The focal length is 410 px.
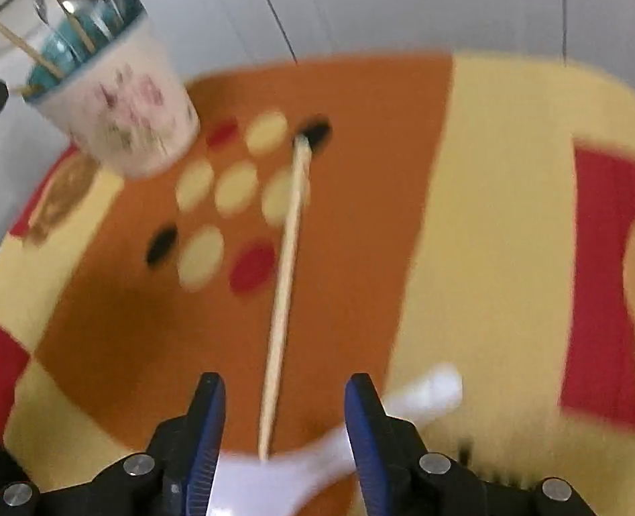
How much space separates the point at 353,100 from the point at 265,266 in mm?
145

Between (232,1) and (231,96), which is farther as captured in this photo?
(232,1)

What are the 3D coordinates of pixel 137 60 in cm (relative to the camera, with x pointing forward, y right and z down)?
(24.9, -12.3, -14.3)

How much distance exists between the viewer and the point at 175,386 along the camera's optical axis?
20.6cm

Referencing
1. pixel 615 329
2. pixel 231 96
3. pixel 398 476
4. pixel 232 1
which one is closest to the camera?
pixel 398 476

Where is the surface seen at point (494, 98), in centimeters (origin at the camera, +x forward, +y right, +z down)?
(24.9, 12.2, -10.8)

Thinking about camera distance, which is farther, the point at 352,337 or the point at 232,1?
the point at 232,1

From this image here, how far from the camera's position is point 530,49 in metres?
0.485

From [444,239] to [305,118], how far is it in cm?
14.9

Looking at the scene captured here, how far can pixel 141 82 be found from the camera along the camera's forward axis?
259 millimetres

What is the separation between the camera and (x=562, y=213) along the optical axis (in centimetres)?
19.1

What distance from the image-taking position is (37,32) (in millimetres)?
607

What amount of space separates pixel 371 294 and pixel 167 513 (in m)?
0.150

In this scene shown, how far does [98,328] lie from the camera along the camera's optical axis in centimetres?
24.7

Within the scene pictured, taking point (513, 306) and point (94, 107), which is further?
point (94, 107)

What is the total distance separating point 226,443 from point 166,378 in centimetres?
5.5

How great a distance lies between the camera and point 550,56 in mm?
480

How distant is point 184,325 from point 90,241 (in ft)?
0.476

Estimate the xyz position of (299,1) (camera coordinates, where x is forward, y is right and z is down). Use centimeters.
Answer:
(55.7, -1.9, -40.1)

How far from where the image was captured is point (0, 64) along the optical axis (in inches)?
21.75

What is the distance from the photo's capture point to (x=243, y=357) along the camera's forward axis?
8.01 inches

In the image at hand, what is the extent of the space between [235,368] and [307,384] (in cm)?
4.0

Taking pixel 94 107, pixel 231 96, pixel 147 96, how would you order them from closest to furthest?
pixel 94 107
pixel 147 96
pixel 231 96
